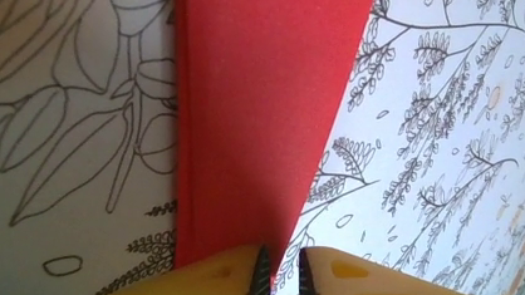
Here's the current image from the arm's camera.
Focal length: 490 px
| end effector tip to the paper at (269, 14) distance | 4.9 cm. |
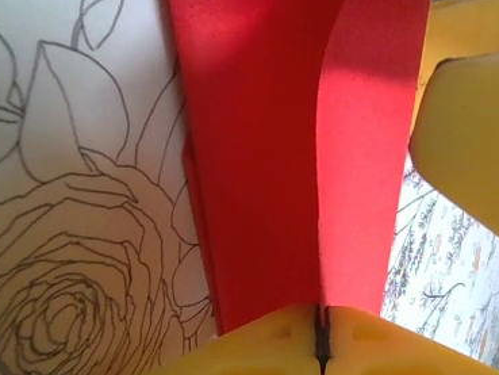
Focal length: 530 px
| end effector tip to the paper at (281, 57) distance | 4.9 cm. |
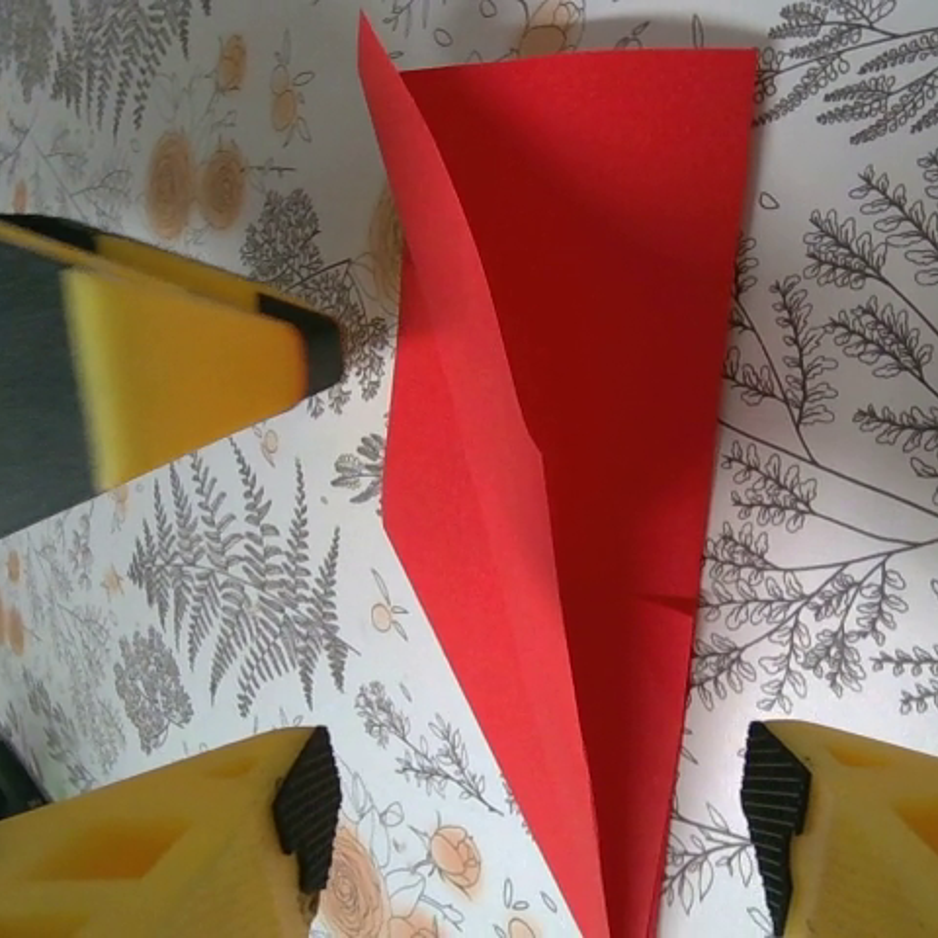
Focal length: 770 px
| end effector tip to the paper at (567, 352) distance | 8.3 cm. |
